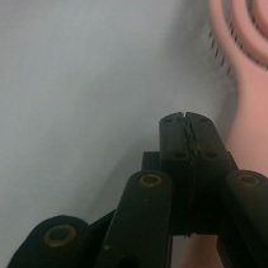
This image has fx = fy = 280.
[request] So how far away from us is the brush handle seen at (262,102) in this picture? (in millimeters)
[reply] 102 mm
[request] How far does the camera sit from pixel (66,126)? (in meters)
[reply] 0.146 m
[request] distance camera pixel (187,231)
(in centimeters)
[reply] 7.9 cm
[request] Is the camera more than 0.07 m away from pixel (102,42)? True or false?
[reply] True
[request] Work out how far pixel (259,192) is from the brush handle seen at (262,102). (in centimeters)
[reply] 4.8 cm
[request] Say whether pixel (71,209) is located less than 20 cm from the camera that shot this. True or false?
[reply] True
